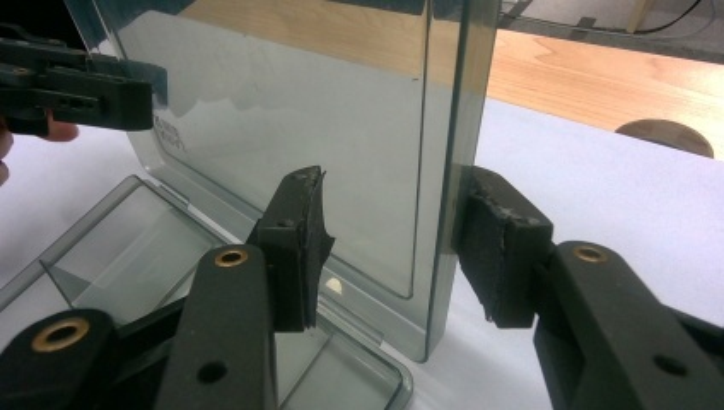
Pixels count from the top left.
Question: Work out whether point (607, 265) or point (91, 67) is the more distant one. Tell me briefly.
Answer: It would be point (91, 67).

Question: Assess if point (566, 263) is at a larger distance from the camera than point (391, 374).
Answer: No

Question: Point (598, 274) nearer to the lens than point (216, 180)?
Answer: Yes

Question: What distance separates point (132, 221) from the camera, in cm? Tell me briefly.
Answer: I'd estimate 22.1 cm.

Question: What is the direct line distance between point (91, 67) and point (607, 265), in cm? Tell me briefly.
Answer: My estimate is 24.2 cm.

